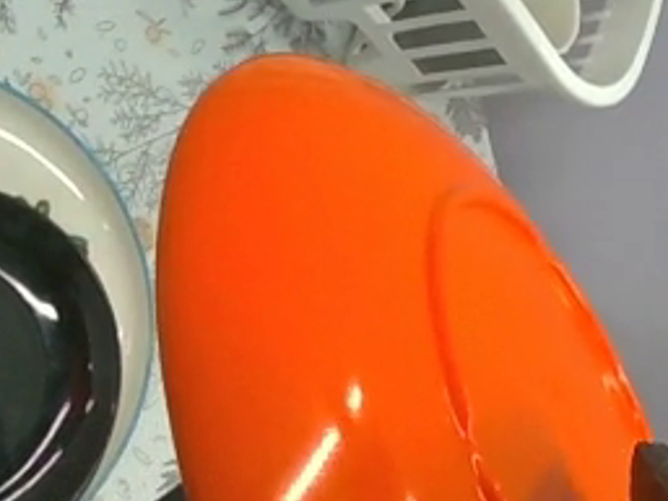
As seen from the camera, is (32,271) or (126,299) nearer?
(32,271)

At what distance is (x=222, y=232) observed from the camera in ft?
0.36

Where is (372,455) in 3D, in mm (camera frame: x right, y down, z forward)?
(4, 22, 107)

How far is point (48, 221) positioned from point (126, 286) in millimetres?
65

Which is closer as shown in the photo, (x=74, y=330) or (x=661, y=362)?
(x=74, y=330)

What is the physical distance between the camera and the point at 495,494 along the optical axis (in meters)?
0.12

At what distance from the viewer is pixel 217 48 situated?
580 millimetres

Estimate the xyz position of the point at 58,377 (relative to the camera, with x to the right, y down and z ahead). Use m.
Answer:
(-0.115, 0.054, 0.444)

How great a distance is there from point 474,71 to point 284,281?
492 mm

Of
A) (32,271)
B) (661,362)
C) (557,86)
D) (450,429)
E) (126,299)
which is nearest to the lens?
(450,429)

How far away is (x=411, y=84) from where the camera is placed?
2.042 feet

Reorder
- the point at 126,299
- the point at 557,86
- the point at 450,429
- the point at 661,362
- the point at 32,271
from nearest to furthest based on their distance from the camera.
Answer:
1. the point at 450,429
2. the point at 32,271
3. the point at 126,299
4. the point at 557,86
5. the point at 661,362

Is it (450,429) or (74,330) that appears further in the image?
(74,330)

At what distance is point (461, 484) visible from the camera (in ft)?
0.37

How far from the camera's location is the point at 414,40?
0.58m

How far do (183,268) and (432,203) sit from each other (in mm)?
44

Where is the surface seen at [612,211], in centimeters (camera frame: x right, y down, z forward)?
(21.6, -3.0, 77.7)

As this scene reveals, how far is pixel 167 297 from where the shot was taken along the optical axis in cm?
10.5

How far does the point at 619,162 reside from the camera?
2.500 ft

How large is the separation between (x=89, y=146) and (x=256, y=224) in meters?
0.42

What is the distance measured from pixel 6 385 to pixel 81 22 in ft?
0.61

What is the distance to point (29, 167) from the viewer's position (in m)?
0.47

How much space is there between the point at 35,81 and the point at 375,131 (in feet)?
1.28
